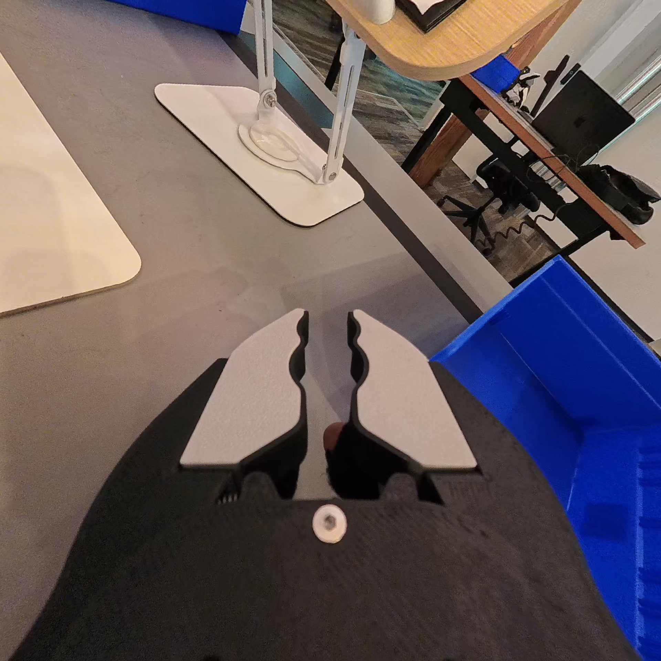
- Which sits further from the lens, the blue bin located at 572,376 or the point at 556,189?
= point at 556,189
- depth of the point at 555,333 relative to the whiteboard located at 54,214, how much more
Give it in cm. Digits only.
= 14.5
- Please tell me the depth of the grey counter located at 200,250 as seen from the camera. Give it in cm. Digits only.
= 22.4
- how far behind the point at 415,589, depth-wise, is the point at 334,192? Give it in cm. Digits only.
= 31.2
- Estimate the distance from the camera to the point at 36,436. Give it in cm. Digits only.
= 13.0
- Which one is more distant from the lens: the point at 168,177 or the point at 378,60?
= point at 378,60
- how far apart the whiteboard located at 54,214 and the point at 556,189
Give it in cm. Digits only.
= 168.2
